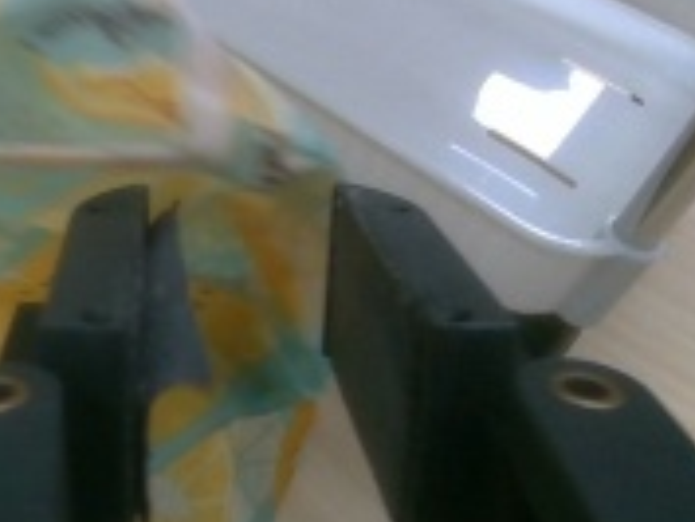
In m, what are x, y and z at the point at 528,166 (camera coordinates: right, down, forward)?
(0.062, -0.034, 0.320)

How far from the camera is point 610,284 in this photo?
0.258m

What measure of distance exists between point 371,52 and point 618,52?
10.7 cm

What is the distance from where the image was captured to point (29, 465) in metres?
0.057

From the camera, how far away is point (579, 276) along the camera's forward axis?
10.07 inches

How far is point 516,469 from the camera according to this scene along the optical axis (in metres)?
0.073

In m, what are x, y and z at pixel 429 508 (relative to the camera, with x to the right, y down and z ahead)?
(0.007, 0.022, 0.081)

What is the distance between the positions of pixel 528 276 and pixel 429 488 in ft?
0.604

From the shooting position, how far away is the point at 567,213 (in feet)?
1.008

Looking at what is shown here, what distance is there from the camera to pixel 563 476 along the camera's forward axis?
65 millimetres

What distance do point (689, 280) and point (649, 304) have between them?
2.4cm

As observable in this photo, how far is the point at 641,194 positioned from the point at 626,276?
0.086ft

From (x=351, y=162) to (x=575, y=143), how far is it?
0.108 m

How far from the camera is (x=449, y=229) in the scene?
259 mm

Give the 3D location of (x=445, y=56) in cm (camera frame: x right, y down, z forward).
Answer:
(3.8, -8.2, 35.3)

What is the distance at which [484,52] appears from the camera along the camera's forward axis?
35.9cm

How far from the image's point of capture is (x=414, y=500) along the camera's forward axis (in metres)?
0.081

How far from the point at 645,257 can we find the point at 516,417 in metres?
0.187
